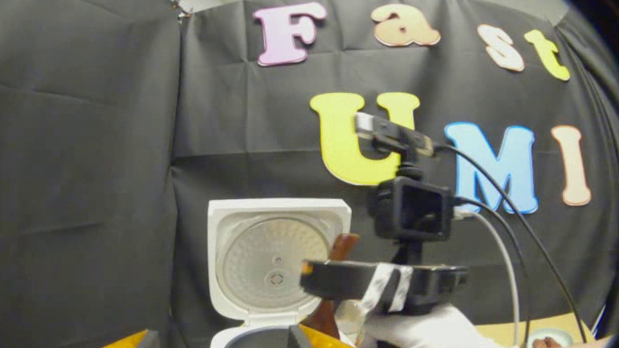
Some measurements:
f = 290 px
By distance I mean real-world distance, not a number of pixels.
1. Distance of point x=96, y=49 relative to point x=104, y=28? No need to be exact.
5 inches.
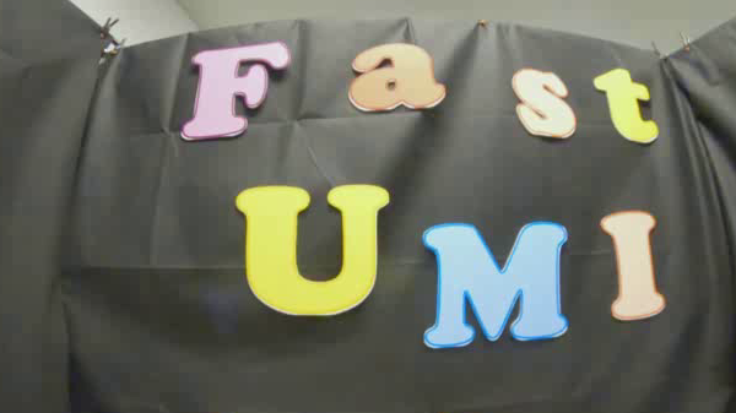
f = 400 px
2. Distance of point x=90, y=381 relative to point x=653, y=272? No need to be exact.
63 inches.
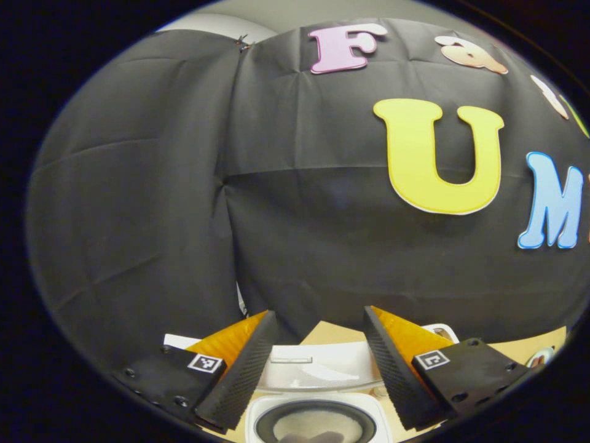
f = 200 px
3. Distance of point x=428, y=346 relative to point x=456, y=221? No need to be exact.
18 inches.
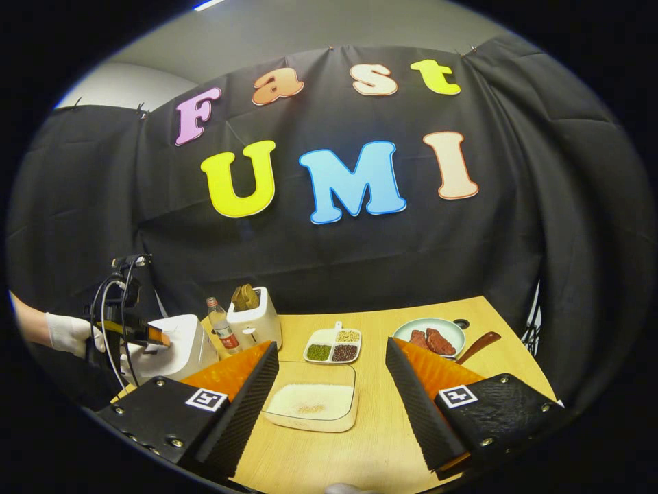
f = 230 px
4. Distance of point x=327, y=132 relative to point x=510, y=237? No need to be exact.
33 inches.
